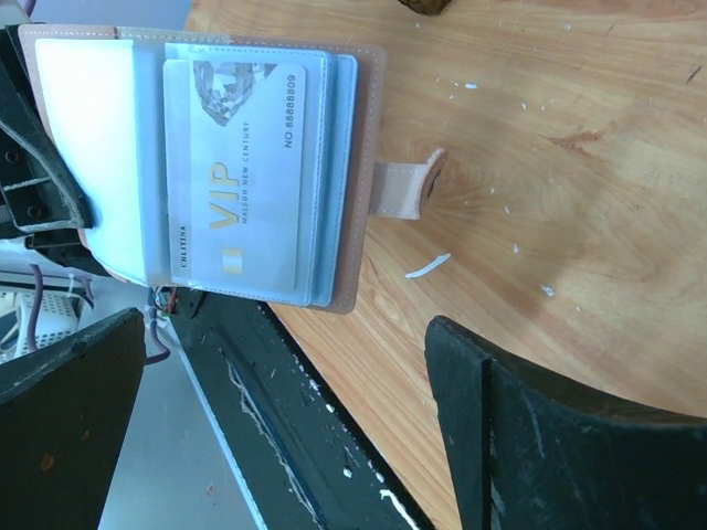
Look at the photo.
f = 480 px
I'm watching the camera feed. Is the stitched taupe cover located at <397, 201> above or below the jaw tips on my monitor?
above
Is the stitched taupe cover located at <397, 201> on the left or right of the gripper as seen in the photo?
right
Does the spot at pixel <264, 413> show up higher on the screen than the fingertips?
no
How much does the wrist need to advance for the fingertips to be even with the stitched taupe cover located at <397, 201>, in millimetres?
47
